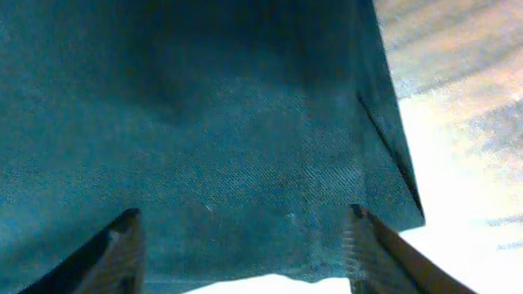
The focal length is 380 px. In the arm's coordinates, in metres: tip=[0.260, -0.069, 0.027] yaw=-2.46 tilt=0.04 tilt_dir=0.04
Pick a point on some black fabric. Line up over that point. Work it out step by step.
Black fabric: pixel (134, 65)
Spot straight below the gripper: (246, 150)
Offset right in the image ≈ -0.036 m
Offset up in the image ≈ 0.030 m
Image right, in the arm's axes = (cos(yaw), sin(yaw)) = (cos(-2.46), sin(-2.46)) = (-0.777, -0.630)
Image up, in the arm's axes = (-sin(yaw), cos(yaw)) = (0.630, -0.777)
Move = offset right * image right + offset up * image up = -0.036 * (-0.777, -0.630) + 0.030 * (0.630, -0.777) = (0.047, -0.001) m
Goal = tip + move = (0.260, -0.069) + (0.047, -0.001) = (0.307, -0.070) m
Length of the move = sqrt(0.047^2 + (-0.001)^2) = 0.047 m
Lined up before the move (within 0.02 m)? 0.047 >= 0.02, so no
